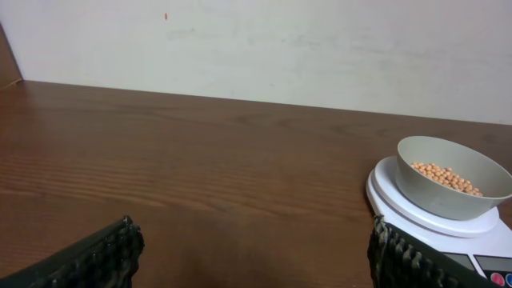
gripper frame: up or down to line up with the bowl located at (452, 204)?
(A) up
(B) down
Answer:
B
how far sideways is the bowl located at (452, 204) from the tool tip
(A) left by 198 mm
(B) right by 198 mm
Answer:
B
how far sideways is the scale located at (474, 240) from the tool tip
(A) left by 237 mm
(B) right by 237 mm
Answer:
B
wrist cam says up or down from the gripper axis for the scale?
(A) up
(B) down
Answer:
B
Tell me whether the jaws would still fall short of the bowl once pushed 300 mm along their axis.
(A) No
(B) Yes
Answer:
A
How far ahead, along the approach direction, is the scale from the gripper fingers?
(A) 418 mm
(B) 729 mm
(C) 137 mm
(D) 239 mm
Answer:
C
